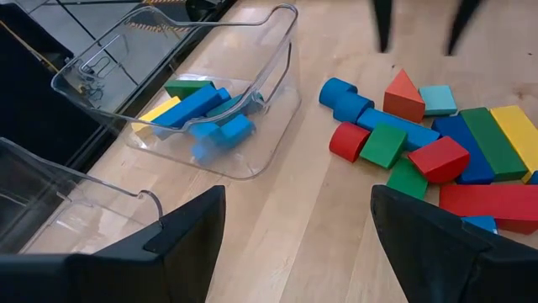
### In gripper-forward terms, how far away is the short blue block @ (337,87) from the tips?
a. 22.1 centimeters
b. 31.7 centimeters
a

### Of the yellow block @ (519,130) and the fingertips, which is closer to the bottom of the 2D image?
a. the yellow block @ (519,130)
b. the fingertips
b

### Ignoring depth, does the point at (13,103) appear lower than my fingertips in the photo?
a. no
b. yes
a

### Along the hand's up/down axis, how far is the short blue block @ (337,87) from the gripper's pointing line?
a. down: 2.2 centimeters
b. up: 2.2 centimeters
b

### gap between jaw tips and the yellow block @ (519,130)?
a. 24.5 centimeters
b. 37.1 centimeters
a

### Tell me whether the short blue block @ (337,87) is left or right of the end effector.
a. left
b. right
b

